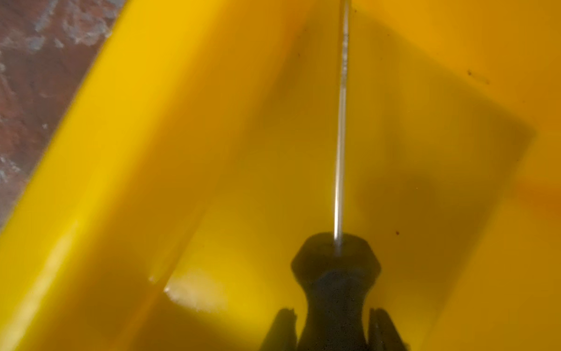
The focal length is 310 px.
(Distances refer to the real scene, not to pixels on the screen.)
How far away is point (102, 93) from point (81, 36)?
85 millimetres

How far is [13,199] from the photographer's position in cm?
12.5

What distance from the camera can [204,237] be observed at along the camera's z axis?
0.122m

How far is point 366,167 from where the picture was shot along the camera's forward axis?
11.6 cm

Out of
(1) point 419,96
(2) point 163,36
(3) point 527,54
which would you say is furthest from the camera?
(1) point 419,96

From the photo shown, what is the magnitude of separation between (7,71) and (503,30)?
0.516 feet

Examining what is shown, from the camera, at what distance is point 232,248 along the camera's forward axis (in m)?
0.122

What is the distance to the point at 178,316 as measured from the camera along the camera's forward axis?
0.126 metres

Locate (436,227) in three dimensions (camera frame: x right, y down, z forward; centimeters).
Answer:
(6.2, 1.9, 11.8)

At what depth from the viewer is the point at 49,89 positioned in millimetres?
120

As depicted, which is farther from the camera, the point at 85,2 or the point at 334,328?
the point at 85,2

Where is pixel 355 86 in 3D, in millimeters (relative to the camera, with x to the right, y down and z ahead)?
(28, -31, 111)

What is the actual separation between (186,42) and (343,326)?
0.219 feet

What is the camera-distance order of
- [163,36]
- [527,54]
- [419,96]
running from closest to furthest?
[163,36] < [527,54] < [419,96]

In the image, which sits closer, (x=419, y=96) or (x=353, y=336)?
(x=353, y=336)

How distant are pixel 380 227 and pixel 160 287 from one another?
82 millimetres

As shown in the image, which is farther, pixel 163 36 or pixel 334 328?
pixel 334 328

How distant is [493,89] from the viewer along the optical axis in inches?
3.98

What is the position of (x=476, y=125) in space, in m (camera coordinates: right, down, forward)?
(0.077, -0.018, 0.111)

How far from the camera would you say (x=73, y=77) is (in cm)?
11.9

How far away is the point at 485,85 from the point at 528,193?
41 millimetres

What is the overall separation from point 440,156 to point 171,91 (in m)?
0.100

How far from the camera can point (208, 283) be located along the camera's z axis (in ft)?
0.407
